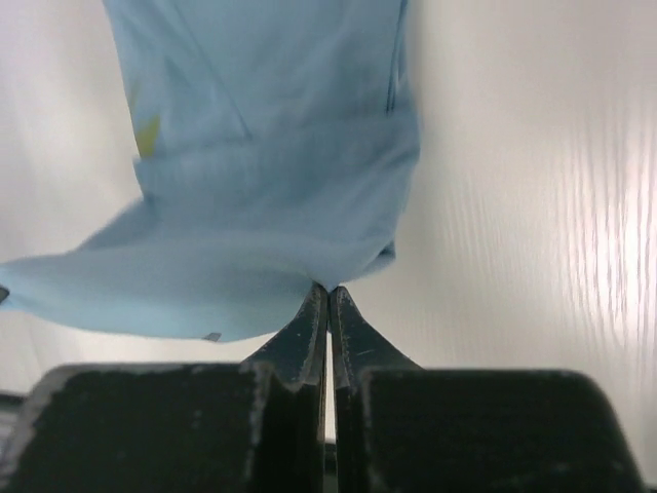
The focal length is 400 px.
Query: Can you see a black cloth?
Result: no
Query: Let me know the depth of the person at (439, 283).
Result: not in this picture
